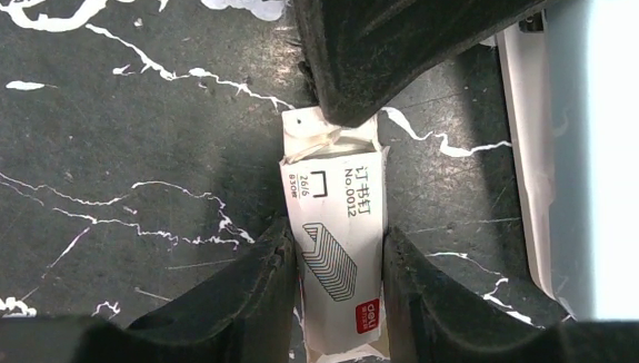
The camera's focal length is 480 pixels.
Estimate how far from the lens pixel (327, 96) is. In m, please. 0.121 m
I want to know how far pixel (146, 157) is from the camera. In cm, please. 14.8 cm
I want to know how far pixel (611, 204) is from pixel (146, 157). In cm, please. 12.8 cm
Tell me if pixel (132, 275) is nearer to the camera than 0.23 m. yes
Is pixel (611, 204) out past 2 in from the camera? yes
